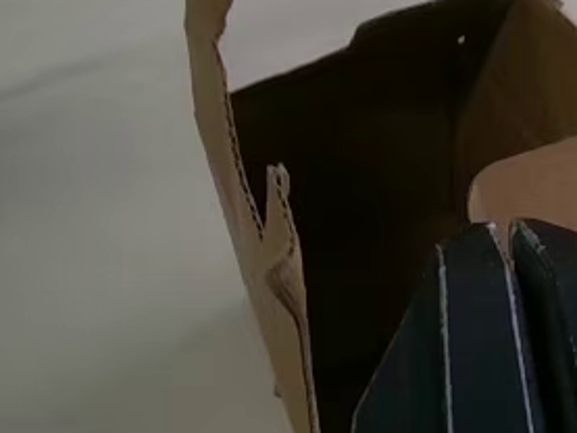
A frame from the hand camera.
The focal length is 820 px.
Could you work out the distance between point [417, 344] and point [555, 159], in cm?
They're about 5.5 cm apart.
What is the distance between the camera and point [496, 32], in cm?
Approximately 17.5 cm.
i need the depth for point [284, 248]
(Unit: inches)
It's roughly 4.8 in from the lens.
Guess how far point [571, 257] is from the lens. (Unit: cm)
About 7.7 cm.
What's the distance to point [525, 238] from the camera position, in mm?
Estimated at 86 mm.
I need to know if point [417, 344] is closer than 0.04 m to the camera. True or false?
false
